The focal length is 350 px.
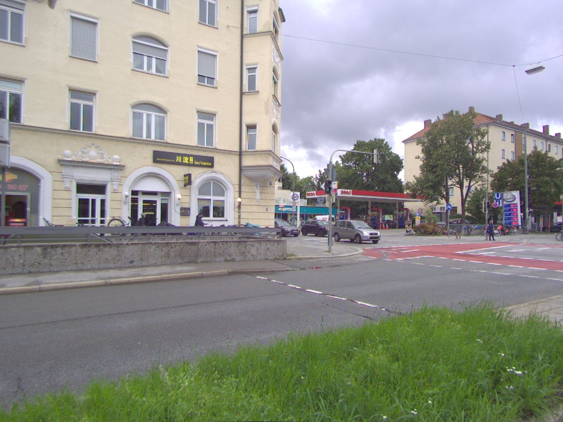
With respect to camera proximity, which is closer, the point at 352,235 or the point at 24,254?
the point at 24,254

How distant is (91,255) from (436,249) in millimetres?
15544

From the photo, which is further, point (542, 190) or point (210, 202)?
point (542, 190)

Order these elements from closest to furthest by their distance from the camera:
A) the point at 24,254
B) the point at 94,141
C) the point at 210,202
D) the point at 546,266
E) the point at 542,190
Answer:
the point at 24,254 < the point at 546,266 < the point at 94,141 < the point at 210,202 < the point at 542,190

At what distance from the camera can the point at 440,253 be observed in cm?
1589

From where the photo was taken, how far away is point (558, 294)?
270 inches

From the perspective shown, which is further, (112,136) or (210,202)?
(210,202)

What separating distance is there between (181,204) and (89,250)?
9995 millimetres

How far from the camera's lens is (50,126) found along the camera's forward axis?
1560cm

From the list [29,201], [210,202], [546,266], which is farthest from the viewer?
[210,202]

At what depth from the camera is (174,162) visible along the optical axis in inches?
748

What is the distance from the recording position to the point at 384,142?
7552cm

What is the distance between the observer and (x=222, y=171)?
20584mm

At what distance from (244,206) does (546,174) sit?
44833mm

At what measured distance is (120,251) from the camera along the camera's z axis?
9777 mm

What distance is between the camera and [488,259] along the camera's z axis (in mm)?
13712

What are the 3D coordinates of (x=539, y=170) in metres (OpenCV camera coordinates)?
(33.76, -5.15, 47.61)

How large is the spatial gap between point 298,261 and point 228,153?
426 inches

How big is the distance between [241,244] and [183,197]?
28.2ft

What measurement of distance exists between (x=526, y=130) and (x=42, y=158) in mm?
72661

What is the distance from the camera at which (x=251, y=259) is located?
11701 mm

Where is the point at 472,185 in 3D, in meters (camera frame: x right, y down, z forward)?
(28.80, -3.76, 54.37)

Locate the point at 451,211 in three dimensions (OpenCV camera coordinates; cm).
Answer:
(2743, 11, 5787)
